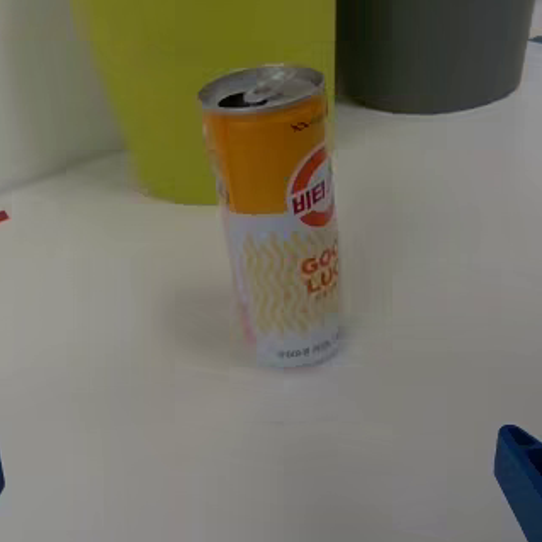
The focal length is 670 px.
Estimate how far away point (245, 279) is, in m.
0.300
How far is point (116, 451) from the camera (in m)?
0.295
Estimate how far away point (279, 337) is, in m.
0.311
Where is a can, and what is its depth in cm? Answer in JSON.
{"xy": [276, 214], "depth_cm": 27.4}
